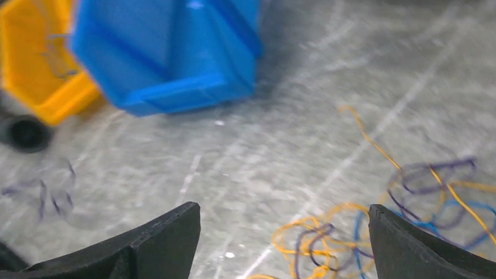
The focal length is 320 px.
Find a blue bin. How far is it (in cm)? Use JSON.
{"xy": [167, 48], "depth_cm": 40.7}
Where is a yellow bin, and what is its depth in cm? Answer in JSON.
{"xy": [45, 79], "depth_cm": 44.0}
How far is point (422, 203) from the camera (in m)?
0.260
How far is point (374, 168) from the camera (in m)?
0.280
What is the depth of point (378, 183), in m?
0.276
